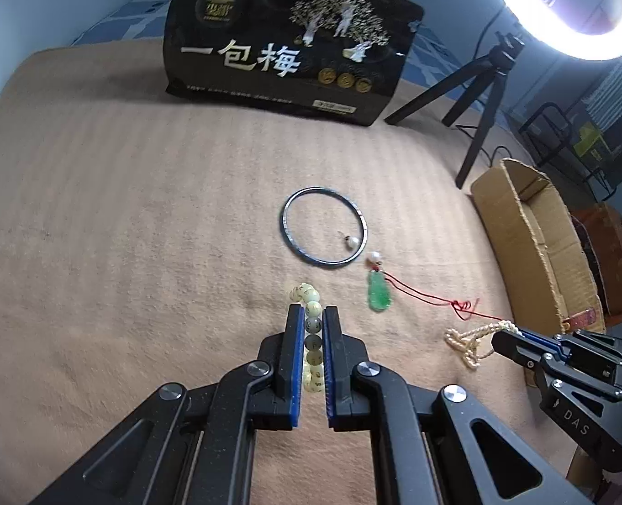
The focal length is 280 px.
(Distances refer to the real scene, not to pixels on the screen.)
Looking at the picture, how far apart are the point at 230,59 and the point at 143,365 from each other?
25.2 cm

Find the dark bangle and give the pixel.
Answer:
(325,227)

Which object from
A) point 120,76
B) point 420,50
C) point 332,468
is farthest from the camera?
point 420,50

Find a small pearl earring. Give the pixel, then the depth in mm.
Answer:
(351, 241), 219 mm

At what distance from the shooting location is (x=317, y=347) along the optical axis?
4.58 inches

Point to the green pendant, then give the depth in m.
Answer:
[379,295], 0.209 m

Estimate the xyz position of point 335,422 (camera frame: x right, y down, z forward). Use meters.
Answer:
(0.007, 0.047, 0.068)

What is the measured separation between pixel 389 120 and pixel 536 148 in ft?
5.942

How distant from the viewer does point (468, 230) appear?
0.274 metres

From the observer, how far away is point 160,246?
17.5 centimetres

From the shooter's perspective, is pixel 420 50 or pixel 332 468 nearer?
pixel 332 468

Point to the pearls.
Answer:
(469,340)

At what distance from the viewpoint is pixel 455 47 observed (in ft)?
3.844

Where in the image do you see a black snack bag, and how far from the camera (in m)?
(282, 46), 0.204 m

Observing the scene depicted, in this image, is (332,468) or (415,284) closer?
(332,468)

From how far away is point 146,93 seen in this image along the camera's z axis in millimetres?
224

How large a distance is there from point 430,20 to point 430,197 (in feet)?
5.020

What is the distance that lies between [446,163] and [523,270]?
6.57 inches

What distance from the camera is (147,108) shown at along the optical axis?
218mm

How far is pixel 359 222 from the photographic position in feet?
0.761

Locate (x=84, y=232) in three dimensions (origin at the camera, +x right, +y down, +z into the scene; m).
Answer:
(-0.167, -0.013, 0.158)

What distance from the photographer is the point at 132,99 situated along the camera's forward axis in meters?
0.217

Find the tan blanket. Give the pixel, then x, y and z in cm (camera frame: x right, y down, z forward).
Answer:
(104,228), at (-15.1, -1.6, 16.4)
